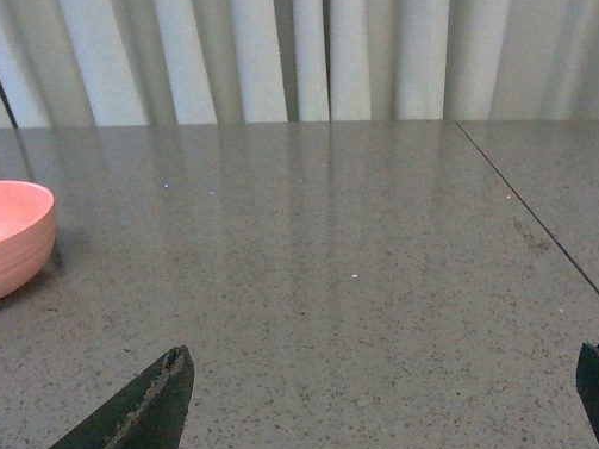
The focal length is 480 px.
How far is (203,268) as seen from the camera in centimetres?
36.3

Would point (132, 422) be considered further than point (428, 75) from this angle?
No

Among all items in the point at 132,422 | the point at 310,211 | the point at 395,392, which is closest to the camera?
the point at 132,422

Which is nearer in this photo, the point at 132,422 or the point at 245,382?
the point at 132,422

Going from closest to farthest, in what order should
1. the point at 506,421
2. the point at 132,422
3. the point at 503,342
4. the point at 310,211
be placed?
the point at 132,422 < the point at 506,421 < the point at 503,342 < the point at 310,211

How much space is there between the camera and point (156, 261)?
0.38 metres

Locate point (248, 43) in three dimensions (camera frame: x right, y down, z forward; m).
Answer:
(-0.070, -0.249, 0.672)

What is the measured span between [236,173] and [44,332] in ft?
0.93

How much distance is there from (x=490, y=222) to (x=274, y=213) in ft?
0.64

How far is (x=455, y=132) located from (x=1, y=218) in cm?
53.7

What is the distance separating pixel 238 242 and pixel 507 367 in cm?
22.9

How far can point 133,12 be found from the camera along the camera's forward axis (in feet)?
2.25

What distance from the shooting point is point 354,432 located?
222mm

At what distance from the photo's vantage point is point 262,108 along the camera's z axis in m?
0.71

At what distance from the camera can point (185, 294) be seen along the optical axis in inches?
13.12

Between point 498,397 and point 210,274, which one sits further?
point 210,274

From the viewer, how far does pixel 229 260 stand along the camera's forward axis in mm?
372

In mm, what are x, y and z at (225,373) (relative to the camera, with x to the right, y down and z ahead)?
(-41, 83, 262)

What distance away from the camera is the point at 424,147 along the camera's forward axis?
60.0cm

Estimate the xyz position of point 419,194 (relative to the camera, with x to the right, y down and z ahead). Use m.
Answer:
(0.121, -0.030, 0.471)

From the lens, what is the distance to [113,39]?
680 millimetres

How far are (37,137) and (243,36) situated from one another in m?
0.32

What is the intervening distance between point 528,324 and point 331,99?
19.55 inches
